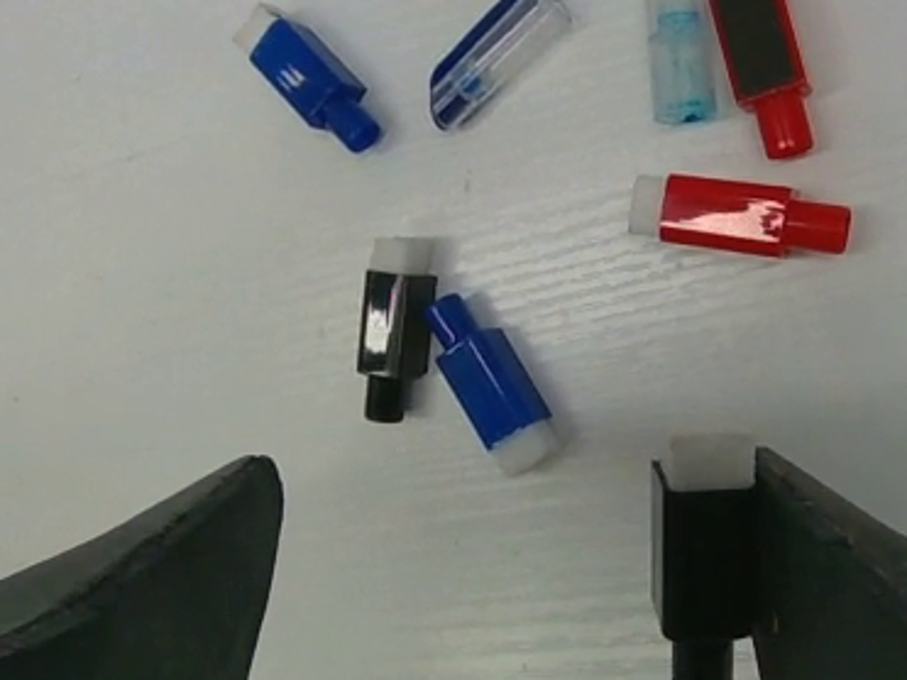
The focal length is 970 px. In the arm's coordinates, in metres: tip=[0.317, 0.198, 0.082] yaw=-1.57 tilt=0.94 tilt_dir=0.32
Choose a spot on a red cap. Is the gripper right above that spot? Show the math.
Red cap: at (812, 223)
Going straight down, the gripper lands at: (622, 443)
Error right in the picture ≈ 0.040 m
Error up in the picture ≈ 0.041 m
Picture right, in the arm's axes = (cos(yaw), sin(yaw)) = (cos(-1.57), sin(-1.57)) = (0.001, -1.000)
Picture up, in the arm's axes = (-sin(yaw), cos(yaw)) = (1.000, 0.001)
Move = error right × picture right + error up × picture up = 0.040 × (0.001, -1.000) + 0.041 × (1.000, 0.001) = (0.041, -0.040) m
Target = tip + move = (0.317, 0.198) + (0.041, -0.040) = (0.358, 0.158) m
Length of the move = √(0.041² + (-0.040)²) = 0.057 m
Lined up (within 0.02 m)? 0.057 ≥ 0.02, so no
